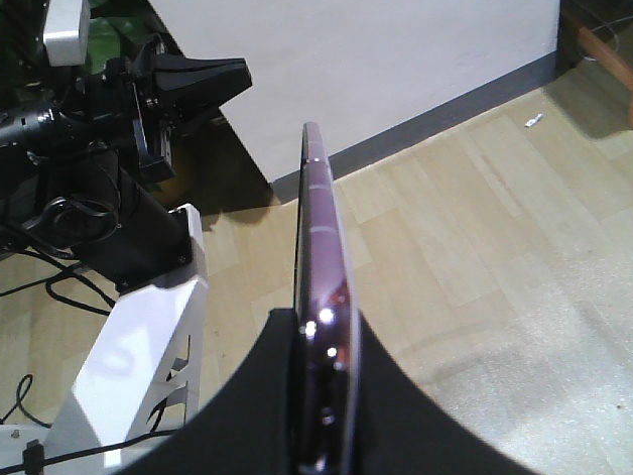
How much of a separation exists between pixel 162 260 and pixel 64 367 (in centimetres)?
122.9

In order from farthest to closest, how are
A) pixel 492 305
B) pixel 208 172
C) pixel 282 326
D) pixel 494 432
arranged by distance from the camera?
1. pixel 208 172
2. pixel 492 305
3. pixel 494 432
4. pixel 282 326

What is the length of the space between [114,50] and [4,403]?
3.605 feet

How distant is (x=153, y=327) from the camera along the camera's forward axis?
0.496m

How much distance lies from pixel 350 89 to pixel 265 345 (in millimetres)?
1266

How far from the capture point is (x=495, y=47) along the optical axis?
1.311 meters

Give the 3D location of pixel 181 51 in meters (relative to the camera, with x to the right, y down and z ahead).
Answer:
(-0.303, -0.419, 1.116)

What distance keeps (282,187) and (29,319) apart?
37.57 inches

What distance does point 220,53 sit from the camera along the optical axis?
1.109 meters

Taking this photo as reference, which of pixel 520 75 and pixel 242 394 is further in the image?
pixel 520 75

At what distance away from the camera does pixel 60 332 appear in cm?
158.6

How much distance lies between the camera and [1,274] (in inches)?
71.84

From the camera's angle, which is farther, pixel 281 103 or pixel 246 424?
pixel 281 103

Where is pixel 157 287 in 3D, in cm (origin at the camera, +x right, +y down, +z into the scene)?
(-15.9, 5.1, 50.5)

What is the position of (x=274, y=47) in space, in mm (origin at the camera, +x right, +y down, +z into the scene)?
(-95, -436, 1134)

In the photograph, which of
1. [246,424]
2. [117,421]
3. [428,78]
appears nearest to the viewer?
[246,424]

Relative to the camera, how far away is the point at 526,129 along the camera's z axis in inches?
55.51

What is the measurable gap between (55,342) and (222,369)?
2.004 feet

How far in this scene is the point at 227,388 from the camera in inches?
2.88

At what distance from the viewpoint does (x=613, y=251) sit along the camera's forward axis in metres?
1.164

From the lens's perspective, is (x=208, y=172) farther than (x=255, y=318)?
Yes

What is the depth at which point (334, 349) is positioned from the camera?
8.6 centimetres

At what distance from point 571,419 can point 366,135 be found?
853 millimetres
